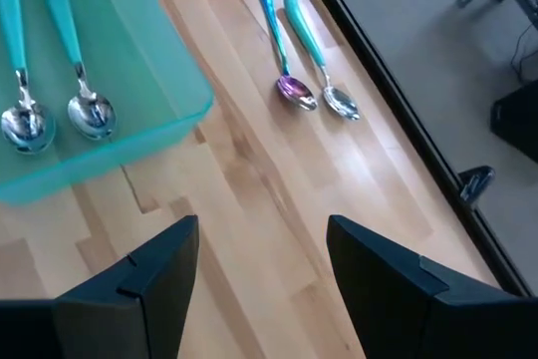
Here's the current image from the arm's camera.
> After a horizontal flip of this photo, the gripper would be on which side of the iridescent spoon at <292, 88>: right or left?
Right
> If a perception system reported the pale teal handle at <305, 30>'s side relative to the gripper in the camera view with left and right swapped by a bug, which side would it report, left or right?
Left
